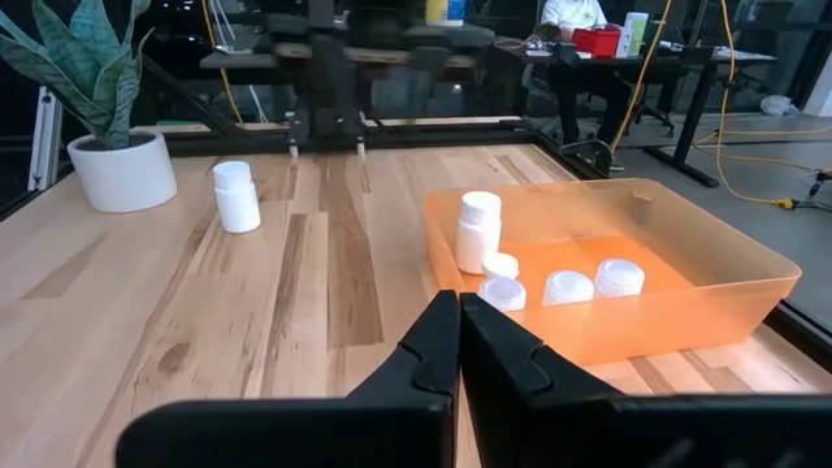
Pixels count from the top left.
**After mirroring the image left-to-right, would the white bottle at [238, 206] sit to the right or left of the cap at [570, 287]?
1) left
2) right**
2)

**Using column numbers that increase to the right, is the column of the cap at [570, 287] the bigger number compared with the white bottle at [238, 206]?
1) yes
2) no**
1)

**Moving your eyes downward from the top of the picture, which do you hit first: the cap at [570, 287] or the white bottle at [238, 206]?
1) the cap
2) the white bottle**
2)

